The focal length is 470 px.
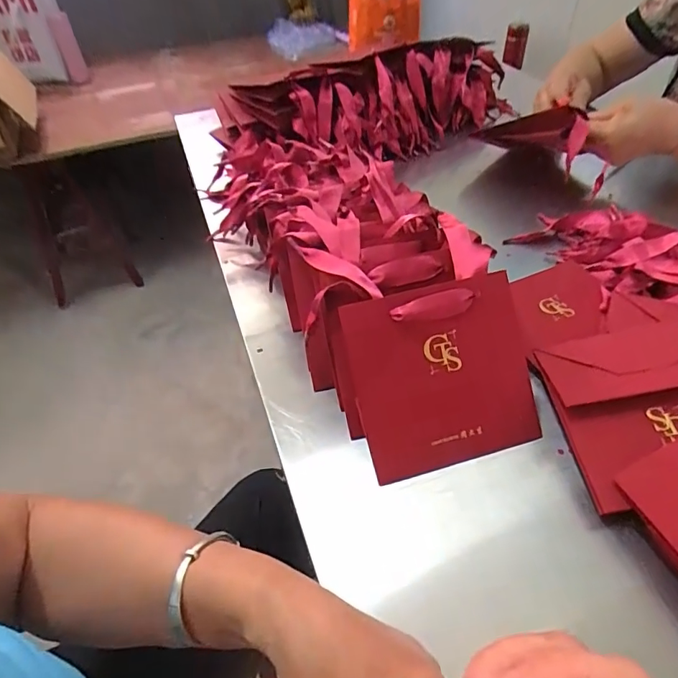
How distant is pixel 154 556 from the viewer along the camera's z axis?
278mm

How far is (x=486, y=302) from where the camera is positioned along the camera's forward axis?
1.226 feet

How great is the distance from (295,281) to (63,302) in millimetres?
1970

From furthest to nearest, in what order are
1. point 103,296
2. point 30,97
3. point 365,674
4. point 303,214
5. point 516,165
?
point 103,296, point 30,97, point 516,165, point 303,214, point 365,674

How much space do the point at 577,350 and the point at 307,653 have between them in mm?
306

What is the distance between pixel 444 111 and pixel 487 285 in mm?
558

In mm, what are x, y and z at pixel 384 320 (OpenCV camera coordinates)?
(34, -14, 355)

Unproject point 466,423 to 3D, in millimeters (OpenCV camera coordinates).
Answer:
(99, 66, 370)

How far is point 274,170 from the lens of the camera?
1.760 ft

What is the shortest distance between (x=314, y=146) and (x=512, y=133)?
0.284m

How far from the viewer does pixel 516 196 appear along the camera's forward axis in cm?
79.3

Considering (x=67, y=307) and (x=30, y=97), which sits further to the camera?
(x=67, y=307)

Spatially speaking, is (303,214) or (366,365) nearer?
(366,365)

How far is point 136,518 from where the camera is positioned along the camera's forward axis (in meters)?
0.297

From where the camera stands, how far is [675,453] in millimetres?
325

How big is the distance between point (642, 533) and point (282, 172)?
18.29 inches

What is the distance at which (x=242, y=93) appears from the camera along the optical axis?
2.262 feet

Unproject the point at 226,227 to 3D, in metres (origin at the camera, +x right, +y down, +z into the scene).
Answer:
(-0.144, -0.143, 0.609)

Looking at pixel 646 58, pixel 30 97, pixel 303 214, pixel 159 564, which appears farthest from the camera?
pixel 30 97

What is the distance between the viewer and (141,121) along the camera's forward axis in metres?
1.900

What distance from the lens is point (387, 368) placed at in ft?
1.201

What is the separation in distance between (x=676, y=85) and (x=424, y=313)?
0.888m
